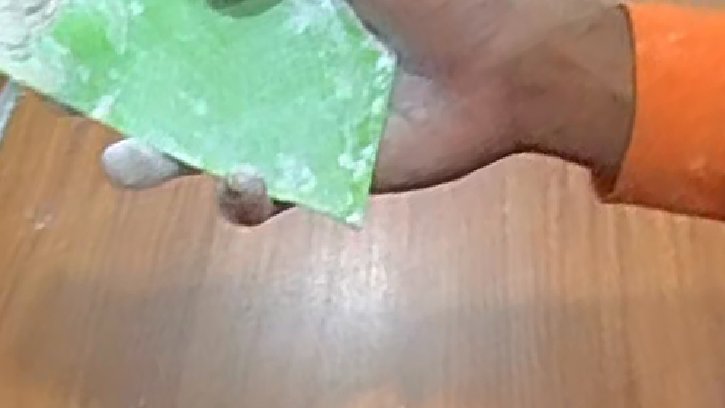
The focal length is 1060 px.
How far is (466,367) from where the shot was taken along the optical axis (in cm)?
69.4

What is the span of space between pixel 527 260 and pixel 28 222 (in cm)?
34.2

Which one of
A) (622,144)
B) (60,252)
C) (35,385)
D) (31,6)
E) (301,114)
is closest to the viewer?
(31,6)

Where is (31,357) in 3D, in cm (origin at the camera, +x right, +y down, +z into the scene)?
(-20.5, 9.6, 64.1)

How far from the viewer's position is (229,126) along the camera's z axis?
36.4cm

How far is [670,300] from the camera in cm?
73.9

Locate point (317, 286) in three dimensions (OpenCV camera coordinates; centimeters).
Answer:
(-3.1, 5.5, 71.2)

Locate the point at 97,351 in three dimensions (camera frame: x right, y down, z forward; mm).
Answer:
(-166, 93, 654)

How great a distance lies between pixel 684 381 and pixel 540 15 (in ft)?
1.258

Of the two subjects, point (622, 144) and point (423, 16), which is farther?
point (622, 144)

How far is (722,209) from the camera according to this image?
16.62 inches

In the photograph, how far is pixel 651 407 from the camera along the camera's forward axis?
0.691m

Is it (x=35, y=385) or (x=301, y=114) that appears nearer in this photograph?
(x=301, y=114)

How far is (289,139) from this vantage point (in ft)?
1.214

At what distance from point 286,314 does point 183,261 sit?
0.259 ft

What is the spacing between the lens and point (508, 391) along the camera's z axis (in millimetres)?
687

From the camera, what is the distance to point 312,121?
14.68 inches

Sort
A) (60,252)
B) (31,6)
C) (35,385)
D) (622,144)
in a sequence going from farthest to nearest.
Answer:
(60,252), (35,385), (622,144), (31,6)

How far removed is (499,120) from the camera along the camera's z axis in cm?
38.8

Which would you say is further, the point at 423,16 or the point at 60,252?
the point at 60,252

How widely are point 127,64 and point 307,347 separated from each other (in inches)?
14.39

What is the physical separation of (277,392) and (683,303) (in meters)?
0.277

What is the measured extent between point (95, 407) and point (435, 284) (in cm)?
23.9
